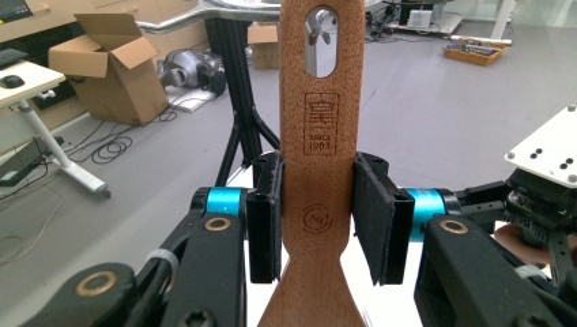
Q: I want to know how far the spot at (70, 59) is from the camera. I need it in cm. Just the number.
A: 178.4
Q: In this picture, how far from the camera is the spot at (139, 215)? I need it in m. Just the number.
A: 1.414
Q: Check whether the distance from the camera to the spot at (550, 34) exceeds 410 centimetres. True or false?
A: False
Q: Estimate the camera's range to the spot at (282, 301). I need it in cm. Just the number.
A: 10.4
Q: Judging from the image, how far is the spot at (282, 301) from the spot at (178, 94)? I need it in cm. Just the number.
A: 242.4
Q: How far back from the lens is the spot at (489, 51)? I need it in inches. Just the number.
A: 93.4
